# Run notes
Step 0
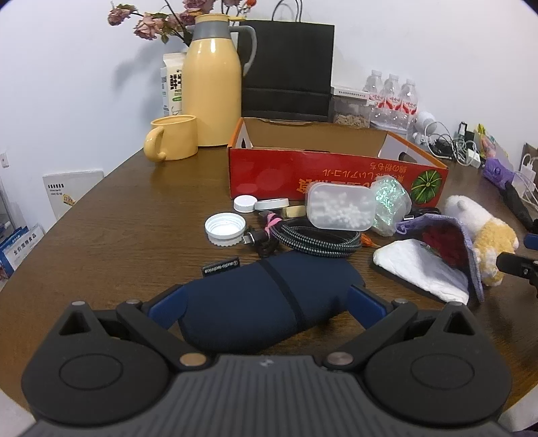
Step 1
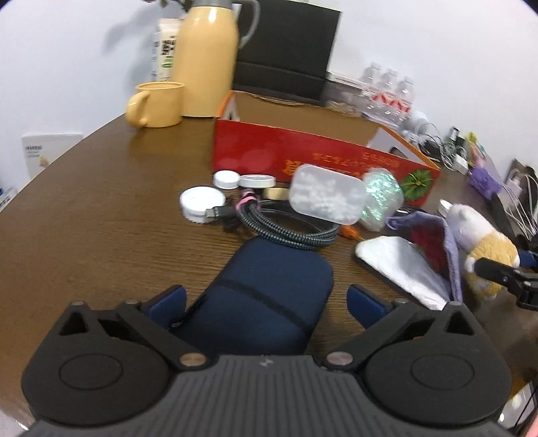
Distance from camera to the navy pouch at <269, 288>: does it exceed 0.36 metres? nope
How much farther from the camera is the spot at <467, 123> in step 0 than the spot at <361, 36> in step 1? 0.13 metres
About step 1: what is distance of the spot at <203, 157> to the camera 0.34 metres
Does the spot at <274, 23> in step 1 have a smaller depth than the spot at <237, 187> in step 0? nope
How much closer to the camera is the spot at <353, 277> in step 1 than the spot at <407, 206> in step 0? 0.05 metres
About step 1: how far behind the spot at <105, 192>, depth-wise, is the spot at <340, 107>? 0.36 metres
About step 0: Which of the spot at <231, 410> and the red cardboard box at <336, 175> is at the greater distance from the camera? the red cardboard box at <336, 175>
